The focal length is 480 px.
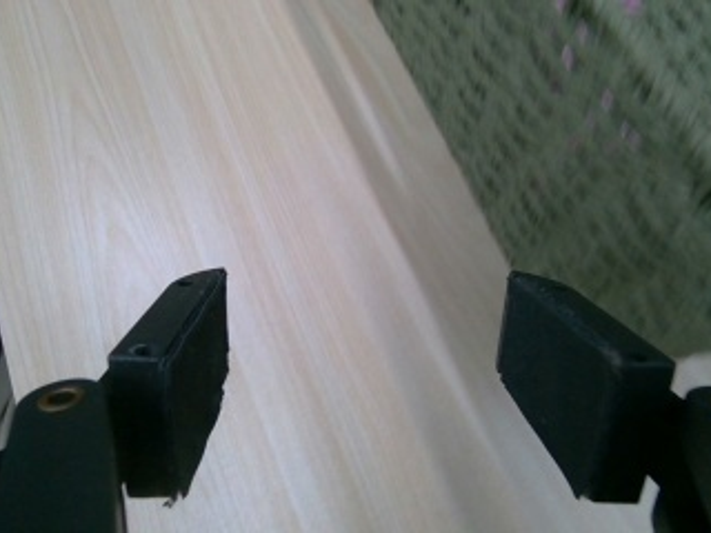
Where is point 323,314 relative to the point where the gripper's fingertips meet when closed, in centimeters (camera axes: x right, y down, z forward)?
(-1.5, 1.5, 10.9)

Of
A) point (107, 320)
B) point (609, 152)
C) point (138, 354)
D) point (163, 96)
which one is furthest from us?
point (163, 96)

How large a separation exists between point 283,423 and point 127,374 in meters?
0.153

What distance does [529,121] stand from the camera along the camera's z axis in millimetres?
170

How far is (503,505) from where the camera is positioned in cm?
20.0

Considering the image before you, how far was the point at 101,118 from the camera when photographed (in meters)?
0.253

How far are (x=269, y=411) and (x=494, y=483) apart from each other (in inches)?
3.85

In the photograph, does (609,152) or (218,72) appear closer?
(609,152)

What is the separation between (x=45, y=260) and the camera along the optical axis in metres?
0.232

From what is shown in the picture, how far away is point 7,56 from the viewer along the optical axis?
267 mm

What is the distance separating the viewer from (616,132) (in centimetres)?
13.5

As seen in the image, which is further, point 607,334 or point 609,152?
point 609,152

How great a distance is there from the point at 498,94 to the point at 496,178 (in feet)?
0.124

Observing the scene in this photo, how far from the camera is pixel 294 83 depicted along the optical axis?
25.6 centimetres

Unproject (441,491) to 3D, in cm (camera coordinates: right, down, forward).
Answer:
(3.5, 9.3, 20.1)

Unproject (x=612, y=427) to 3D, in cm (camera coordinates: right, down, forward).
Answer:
(3.6, 2.3, 7.2)

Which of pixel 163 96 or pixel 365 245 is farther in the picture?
pixel 163 96

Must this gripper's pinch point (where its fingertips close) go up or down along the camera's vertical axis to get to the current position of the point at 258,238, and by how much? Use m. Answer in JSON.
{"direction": "up", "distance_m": 0.020}

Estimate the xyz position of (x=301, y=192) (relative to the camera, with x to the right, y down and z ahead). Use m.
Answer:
(-0.027, -0.037, 0.239)

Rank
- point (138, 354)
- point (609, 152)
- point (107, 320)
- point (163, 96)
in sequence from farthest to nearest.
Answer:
point (163, 96)
point (107, 320)
point (609, 152)
point (138, 354)

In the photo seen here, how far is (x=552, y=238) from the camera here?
7.33 inches

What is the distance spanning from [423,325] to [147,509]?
0.144 metres

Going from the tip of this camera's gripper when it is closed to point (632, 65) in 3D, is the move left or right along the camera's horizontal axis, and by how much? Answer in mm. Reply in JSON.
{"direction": "right", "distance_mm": 67}

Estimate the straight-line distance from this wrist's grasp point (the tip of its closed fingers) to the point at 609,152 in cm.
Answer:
8.5

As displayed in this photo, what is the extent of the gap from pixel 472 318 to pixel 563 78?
0.108 m

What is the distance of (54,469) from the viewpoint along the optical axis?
51 millimetres

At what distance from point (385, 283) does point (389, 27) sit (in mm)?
134
